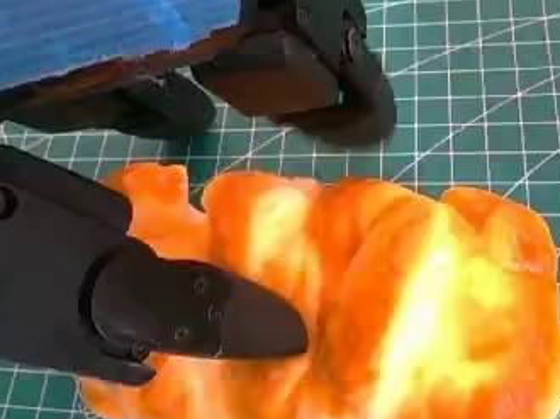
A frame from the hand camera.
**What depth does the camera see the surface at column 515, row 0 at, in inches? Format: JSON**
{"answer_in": 7.7}

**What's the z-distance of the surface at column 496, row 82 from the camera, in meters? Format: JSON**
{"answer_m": 0.185}

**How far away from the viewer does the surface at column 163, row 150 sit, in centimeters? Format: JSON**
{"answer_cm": 19.7}

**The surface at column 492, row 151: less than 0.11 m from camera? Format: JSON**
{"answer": false}

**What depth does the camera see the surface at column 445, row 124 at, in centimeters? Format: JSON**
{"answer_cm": 18.2}

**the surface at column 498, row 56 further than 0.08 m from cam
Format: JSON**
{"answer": true}

